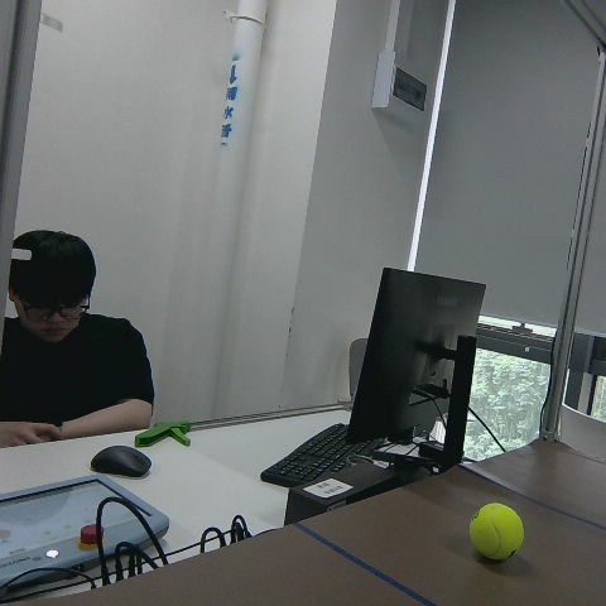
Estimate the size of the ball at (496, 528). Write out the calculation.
True span ≈ 6.7 cm
Edges: (496, 503), (496, 559)
Span in pixels = 559 - 503 = 56 px
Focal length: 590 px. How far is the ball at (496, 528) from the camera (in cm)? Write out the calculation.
Depth = focal length * true span / span in pixels = 590 * 6.7 / 56 = 70.6 cm
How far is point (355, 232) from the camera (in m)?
2.63
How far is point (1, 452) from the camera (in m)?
1.08
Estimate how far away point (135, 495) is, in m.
1.00
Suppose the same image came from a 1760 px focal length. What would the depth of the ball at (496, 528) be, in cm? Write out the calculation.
Depth = focal length * true span / span in pixels = 1760 * 6.7 / 56 = 210.6 cm
